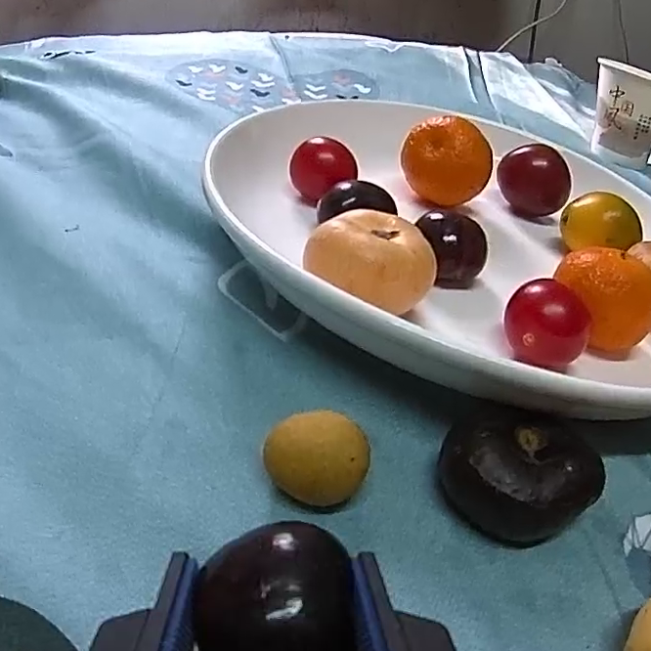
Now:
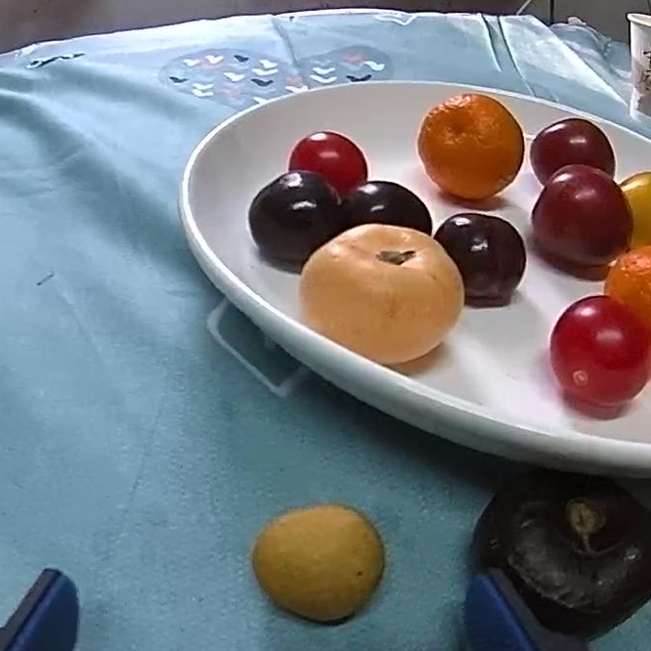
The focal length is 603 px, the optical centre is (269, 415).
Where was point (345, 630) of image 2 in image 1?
[337, 518]
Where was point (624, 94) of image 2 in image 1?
[587, 129]
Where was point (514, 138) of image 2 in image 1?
[485, 156]
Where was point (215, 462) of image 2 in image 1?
[226, 386]
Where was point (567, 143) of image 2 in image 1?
[530, 164]
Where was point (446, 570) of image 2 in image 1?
[418, 479]
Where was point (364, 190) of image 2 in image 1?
[354, 187]
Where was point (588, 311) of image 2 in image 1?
[538, 289]
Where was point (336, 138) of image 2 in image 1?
[332, 143]
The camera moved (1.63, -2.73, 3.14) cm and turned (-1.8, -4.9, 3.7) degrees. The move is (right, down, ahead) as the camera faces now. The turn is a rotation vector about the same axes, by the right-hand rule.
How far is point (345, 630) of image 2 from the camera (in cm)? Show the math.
In image 1: (337, 518)
Lens distortion: too large to triangulate
Depth by eye ≈ 12.8 cm
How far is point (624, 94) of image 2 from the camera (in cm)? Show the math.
In image 1: (587, 129)
Lens distortion: too large to triangulate
Depth by eye ≈ 39.3 cm
